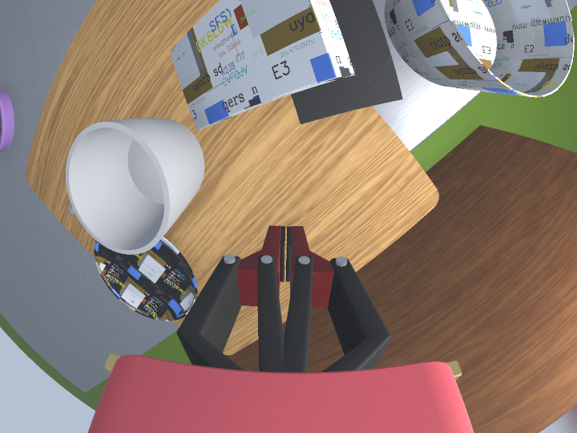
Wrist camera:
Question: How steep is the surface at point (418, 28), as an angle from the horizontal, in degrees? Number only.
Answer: 88

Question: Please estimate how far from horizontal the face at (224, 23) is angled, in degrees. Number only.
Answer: 38

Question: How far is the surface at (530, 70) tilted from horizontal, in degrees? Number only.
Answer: 88

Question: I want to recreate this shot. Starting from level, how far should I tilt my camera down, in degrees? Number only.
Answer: 66

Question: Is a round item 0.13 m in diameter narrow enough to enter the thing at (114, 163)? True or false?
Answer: false

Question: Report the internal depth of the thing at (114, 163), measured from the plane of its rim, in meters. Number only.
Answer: 0.08

